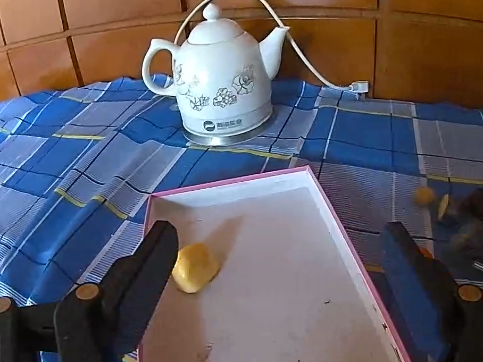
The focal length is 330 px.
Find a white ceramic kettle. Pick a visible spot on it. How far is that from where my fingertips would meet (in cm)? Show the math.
Where the fingertips would meet: at (276, 222), depth ~ 13.1 cm
White ceramic kettle: at (225, 72), depth ~ 43.5 cm
Ahead = object depth - fingertip depth = 43.5 - 13.1 = 30.4 cm
Right of the fingertips ~ -7.0 cm
Down from the fingertips ~ -12.3 cm
Total distance = sqrt(ahead**2 + right**2 + down**2) = sqrt(30.4**2 + (-7.0)**2 + (-12.3)**2) = 33.5 cm
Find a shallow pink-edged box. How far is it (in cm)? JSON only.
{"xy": [286, 357], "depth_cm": 21.1}
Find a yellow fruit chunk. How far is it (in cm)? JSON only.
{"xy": [195, 268], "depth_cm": 26.7}
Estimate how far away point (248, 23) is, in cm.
59.6
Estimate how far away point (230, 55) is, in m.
0.44
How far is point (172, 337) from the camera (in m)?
0.23
